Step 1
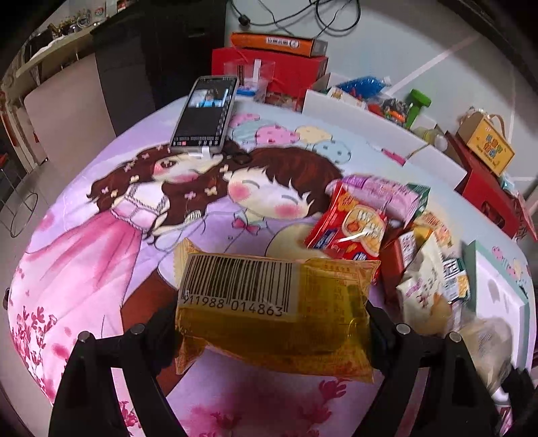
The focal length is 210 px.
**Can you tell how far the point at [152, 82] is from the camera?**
34.8 cm.

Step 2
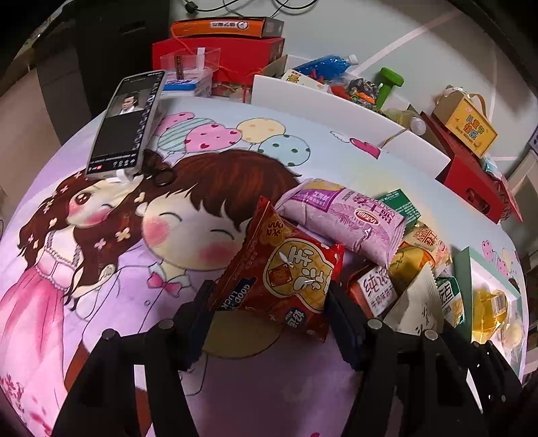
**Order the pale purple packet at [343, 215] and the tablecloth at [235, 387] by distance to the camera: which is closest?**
The tablecloth.

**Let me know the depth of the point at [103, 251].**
12.8 cm.

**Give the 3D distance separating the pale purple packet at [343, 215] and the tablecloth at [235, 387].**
13.7 cm.

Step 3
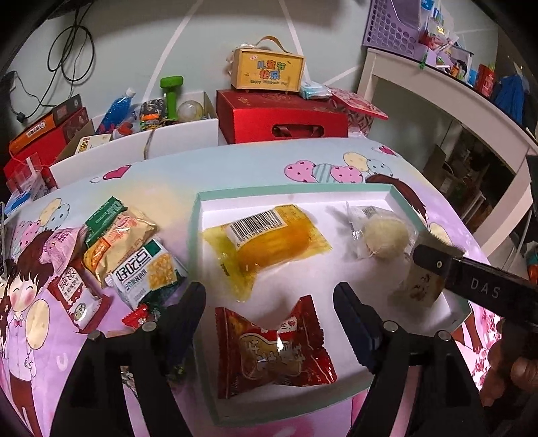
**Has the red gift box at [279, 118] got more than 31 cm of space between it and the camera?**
Yep.

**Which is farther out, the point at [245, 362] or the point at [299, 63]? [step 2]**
The point at [299, 63].

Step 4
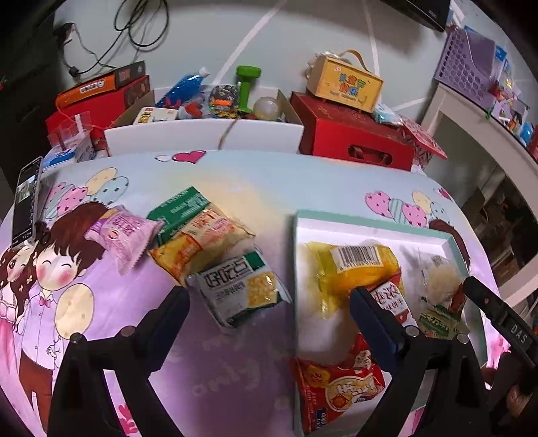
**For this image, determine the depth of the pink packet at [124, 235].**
15.6 cm.

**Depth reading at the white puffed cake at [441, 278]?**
18.4 cm.

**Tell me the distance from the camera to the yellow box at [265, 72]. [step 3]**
47.2 cm.

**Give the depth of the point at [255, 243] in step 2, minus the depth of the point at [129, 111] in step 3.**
-33.1 cm.

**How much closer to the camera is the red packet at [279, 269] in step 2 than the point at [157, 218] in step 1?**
8.9 cm.

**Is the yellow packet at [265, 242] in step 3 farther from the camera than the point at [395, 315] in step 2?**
Yep.

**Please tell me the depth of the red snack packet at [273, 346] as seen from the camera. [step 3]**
11.8 cm.

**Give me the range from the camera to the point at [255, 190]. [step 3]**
24.6 cm.

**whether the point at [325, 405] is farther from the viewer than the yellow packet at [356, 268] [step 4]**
Nope.

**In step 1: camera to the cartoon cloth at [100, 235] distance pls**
17.2 cm.

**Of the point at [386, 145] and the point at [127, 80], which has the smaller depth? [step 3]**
The point at [127, 80].

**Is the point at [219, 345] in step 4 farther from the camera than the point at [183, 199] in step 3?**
Nope.

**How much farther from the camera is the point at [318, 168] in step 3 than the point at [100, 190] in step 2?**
18.2 cm.

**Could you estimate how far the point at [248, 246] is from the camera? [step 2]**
11.1 cm.

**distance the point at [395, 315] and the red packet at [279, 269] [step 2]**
8.3 cm.

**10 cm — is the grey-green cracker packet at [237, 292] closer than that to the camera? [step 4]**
Nope.

